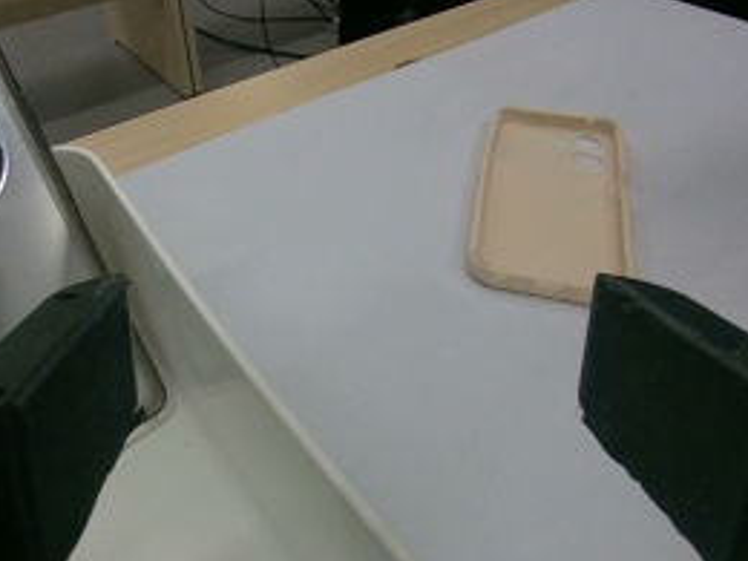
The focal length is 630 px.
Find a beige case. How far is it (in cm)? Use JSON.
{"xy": [550, 217], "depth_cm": 36.0}
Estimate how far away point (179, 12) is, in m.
1.685
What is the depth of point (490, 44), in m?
0.522
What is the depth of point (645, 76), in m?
0.475
